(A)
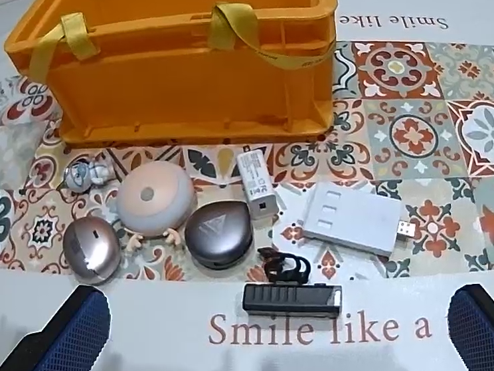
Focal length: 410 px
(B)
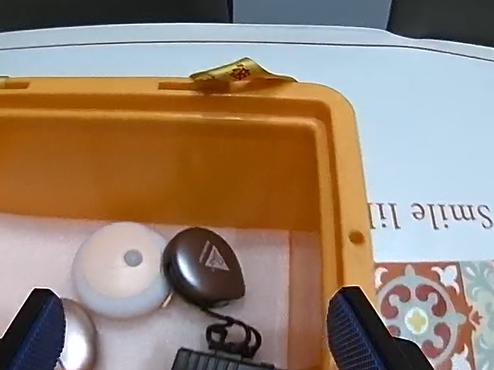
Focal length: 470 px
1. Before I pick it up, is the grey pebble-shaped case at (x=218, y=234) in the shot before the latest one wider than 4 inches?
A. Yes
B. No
B.
